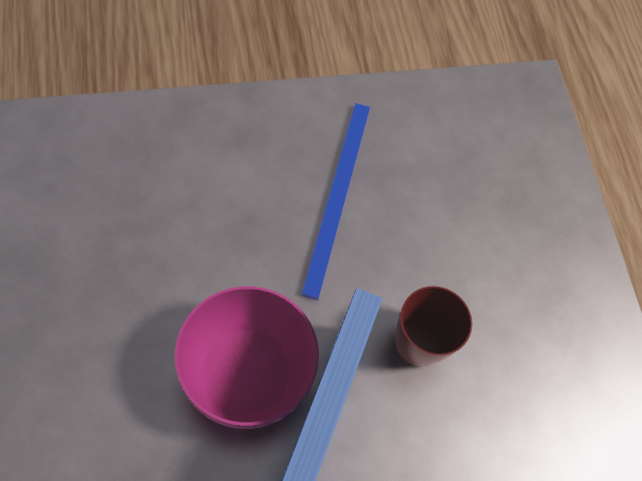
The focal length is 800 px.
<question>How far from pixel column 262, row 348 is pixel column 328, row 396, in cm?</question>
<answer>12 centimetres</answer>
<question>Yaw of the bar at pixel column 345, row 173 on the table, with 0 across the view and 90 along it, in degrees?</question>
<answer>76 deg</answer>
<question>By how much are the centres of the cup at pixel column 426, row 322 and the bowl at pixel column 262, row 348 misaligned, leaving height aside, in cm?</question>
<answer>15 centimetres</answer>
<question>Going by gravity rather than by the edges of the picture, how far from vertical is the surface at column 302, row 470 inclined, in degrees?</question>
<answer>90 deg</answer>
